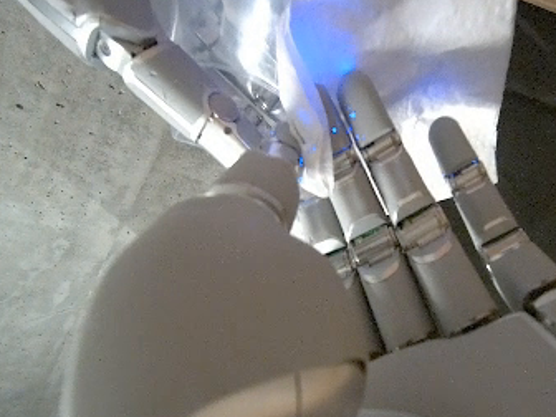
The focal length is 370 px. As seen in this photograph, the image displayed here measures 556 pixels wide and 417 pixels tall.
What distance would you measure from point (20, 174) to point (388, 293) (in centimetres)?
81.6

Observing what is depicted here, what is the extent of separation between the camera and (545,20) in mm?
427

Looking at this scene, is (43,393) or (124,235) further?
(43,393)

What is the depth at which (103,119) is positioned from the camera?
0.76m

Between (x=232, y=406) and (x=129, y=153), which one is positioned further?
(x=129, y=153)

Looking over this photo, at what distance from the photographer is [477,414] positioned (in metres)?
0.05

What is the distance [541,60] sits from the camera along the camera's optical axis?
1.367ft

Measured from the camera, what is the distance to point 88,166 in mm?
800

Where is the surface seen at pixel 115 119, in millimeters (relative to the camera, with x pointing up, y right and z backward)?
(141, -279, -766)

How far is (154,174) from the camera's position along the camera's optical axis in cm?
85.3

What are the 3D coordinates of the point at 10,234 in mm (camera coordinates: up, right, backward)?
(-52, -486, -828)

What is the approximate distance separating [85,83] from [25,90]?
0.08 metres

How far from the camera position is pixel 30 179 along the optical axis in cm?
78.2

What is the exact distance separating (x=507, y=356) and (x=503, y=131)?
1.529 feet

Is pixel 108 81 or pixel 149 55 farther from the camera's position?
pixel 108 81

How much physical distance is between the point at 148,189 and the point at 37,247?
0.758ft

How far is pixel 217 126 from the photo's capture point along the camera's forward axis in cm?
14.1
